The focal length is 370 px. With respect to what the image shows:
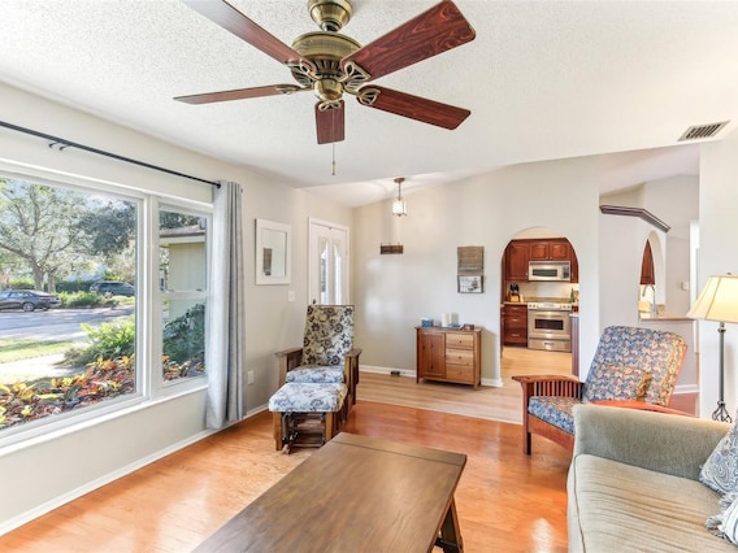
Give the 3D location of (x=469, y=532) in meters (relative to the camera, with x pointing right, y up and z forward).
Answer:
(0.55, -1.38, 1.95)

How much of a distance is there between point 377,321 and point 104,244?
3.67 m

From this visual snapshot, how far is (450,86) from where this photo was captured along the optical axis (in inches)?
77.4

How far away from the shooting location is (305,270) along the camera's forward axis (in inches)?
182

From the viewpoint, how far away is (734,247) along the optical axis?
241 centimetres

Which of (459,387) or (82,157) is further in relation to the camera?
(459,387)

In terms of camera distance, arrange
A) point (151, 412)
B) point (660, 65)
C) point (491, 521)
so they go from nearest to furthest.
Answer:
point (660, 65) < point (491, 521) < point (151, 412)

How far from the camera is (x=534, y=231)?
725 cm

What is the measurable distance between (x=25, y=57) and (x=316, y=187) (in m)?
2.96

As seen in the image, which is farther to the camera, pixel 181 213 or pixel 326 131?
pixel 181 213

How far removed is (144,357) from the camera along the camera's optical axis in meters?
2.88

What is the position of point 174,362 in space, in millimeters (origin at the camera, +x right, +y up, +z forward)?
(-1626, -727, 3155)

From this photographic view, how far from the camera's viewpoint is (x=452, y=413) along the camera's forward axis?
12.3 feet

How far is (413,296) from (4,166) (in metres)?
4.29

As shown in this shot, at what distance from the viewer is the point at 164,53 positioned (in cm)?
174

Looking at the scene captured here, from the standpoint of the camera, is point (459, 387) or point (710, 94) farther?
point (459, 387)

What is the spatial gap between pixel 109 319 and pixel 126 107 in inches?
57.1

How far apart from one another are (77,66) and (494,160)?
115 inches

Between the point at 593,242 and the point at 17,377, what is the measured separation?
17.0ft

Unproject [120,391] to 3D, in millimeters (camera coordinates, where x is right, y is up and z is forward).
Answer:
(-1816, -843, 2764)

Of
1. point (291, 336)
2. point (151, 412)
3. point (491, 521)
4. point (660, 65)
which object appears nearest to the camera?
point (660, 65)

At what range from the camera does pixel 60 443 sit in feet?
7.55

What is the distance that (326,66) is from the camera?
1.30m
